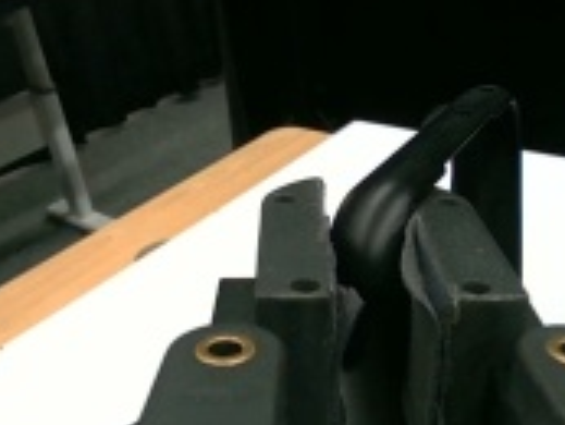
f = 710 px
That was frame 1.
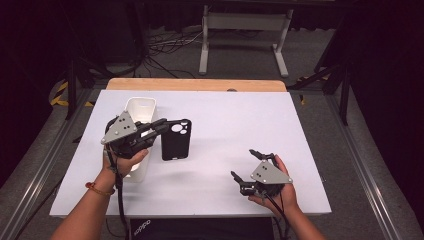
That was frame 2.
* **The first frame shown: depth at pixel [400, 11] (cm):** 144.1
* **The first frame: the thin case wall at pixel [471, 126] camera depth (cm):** 13.0
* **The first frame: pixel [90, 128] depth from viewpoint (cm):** 245.9
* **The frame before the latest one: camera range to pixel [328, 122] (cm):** 168.9
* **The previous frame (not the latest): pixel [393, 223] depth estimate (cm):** 10.3
